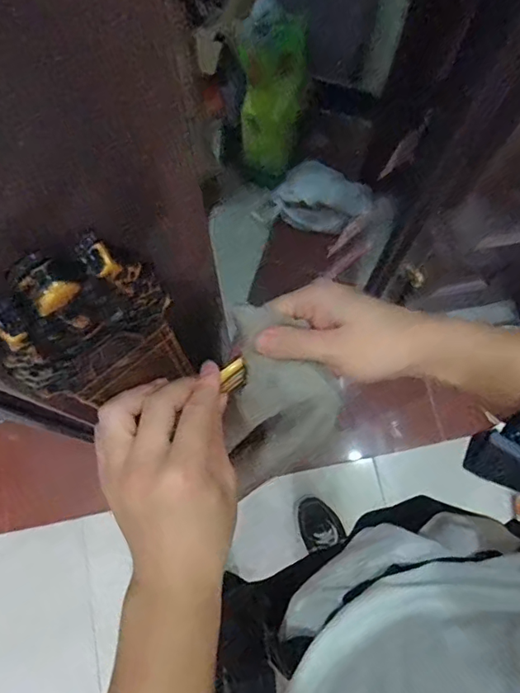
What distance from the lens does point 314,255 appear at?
156.7 centimetres

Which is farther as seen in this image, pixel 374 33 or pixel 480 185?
pixel 374 33

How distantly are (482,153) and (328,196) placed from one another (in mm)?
465

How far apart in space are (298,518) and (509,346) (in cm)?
106.9

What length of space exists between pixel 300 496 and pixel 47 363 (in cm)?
118.2

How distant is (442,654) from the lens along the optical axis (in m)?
0.318

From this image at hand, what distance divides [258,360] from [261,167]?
1215mm

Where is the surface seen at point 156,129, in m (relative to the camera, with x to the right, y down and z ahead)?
(-0.296, -0.619, 1.452)

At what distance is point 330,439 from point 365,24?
1.107m

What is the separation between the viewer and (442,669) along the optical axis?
309 mm

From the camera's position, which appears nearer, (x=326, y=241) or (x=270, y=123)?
(x=270, y=123)

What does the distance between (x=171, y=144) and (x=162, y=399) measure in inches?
50.47

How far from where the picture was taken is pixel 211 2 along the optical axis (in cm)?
131.4

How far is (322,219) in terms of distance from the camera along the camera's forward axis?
1.499 meters

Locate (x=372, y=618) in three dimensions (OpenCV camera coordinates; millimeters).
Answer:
(82, 198, 370)

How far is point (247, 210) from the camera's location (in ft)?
4.942

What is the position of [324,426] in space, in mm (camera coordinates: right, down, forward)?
(184, 226, 1445)

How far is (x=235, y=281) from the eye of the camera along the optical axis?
5.237 feet

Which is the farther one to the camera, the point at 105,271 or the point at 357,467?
the point at 357,467

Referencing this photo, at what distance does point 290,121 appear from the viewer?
1397 millimetres

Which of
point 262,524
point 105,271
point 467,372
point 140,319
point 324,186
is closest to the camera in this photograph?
point 105,271

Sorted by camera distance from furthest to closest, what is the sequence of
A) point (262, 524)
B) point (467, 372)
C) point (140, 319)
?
point (262, 524) > point (467, 372) > point (140, 319)

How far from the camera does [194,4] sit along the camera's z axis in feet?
4.410
